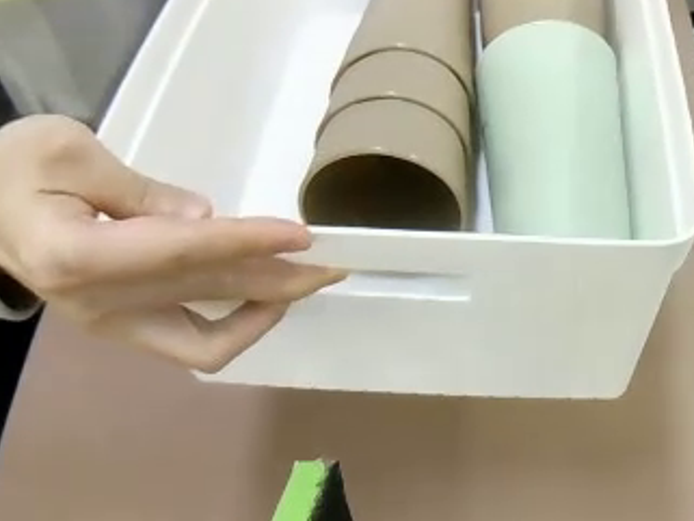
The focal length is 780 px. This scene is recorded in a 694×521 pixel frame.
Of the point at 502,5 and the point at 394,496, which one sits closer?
the point at 502,5

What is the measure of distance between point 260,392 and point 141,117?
27.0 cm

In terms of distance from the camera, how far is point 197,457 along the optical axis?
0.567 meters

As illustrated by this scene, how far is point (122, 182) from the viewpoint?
0.898ft

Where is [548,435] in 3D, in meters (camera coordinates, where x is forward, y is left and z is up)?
(0.519, -0.136, -0.122)

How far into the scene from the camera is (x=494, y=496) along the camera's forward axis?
1.646ft

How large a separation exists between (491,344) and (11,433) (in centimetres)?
45.6

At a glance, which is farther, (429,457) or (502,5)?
(429,457)

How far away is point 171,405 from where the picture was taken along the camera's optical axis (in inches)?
23.59

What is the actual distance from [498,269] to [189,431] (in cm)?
36.3

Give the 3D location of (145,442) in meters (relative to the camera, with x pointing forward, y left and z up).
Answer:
(0.584, 0.158, -0.138)

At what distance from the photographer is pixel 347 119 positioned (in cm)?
37.6

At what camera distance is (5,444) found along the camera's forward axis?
1.992 feet

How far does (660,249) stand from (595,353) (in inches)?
3.06

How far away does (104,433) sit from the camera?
595 mm

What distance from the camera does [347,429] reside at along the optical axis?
1.828ft

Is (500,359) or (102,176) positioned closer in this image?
(102,176)

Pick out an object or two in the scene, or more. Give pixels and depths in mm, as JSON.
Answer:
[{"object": "mint-green cup", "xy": [554, 135], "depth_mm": 375}]
